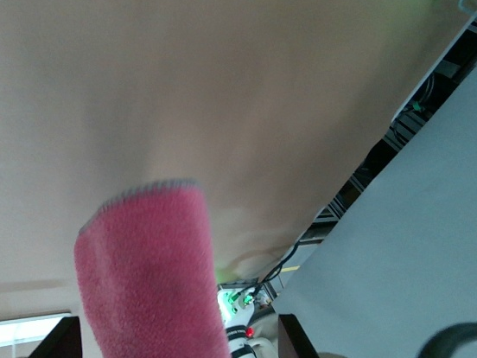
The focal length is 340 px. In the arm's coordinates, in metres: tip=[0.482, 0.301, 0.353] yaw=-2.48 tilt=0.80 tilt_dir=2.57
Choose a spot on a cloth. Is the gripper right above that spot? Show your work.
Cloth: at (154, 290)
Where the gripper would land: (88, 30)
Error right in the image ≈ -0.008 m, ignoring height (the point only appears right of the landing spot because of the viewpoint)
Error up in the image ≈ -0.047 m
Image right, in the arm's axes = (cos(yaw), sin(yaw)) = (cos(-2.48), sin(-2.48)) = (-0.789, -0.614)
Image up, in the arm's axes = (-sin(yaw), cos(yaw)) = (0.614, -0.789)
Move = error right × image right + error up × image up = -0.008 × (-0.789, -0.614) + (-0.047) × (0.614, -0.789) = (-0.023, 0.042) m
Goal = tip + move = (0.482, 0.301) + (-0.023, 0.042) = (0.459, 0.343) m
Distance to move = √((-0.023)² + 0.042²) = 0.048 m
Lined up (within 0.02 m)? 0.048 ≥ 0.02, so no
